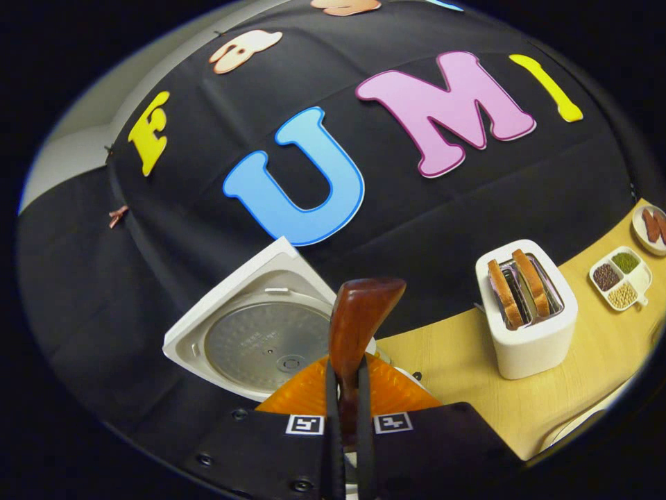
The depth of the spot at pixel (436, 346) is 41.5 centimetres.
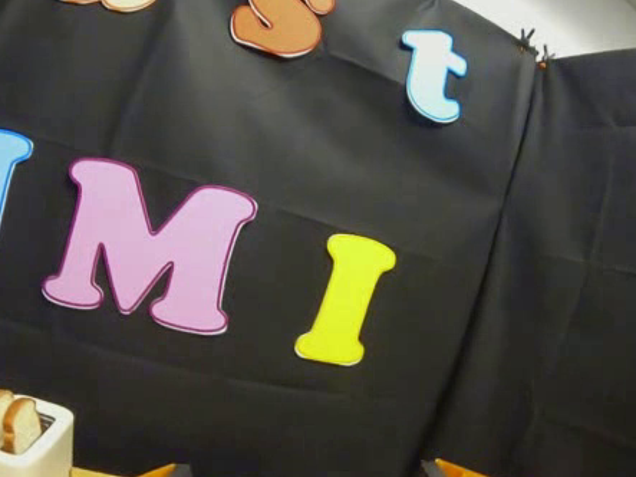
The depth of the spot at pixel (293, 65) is 95.3 centimetres.
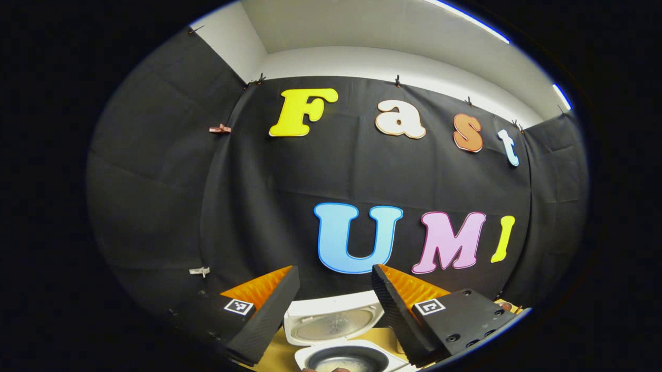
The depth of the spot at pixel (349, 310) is 23.1 centimetres.
